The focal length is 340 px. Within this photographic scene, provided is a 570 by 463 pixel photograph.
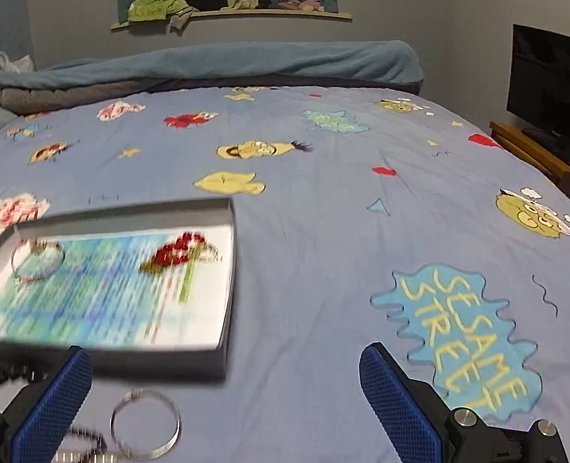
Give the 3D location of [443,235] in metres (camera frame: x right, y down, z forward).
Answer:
(0.182, 0.001, 0.351)

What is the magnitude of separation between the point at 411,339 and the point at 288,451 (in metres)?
0.126

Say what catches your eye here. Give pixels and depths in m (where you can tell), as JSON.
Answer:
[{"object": "bed", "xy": [336, 238], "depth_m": 0.342}, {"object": "thin bracelet", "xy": [38, 260]}, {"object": "plain silver bangle", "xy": [145, 423]}, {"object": "shallow grey box", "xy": [96, 282], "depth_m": 0.283}]

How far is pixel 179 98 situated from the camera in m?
0.950

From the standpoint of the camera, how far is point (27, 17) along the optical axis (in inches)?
58.45

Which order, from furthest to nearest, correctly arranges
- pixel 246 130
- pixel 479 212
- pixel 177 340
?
pixel 246 130 → pixel 479 212 → pixel 177 340

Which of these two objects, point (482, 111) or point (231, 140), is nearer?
point (231, 140)

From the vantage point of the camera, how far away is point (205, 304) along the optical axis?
26.3cm

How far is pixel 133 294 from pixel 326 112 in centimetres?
64.5

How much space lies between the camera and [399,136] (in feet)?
2.086

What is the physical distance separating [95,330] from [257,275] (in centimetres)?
14.9

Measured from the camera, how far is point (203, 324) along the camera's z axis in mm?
245

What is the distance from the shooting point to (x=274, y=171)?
481 mm

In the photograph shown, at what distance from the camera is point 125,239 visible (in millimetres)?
340

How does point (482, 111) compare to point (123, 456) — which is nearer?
point (123, 456)

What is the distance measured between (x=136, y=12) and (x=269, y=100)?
1628mm

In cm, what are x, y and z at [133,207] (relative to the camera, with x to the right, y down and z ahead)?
(-16.4, -2.8, 33.8)

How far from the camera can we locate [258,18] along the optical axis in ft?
6.263
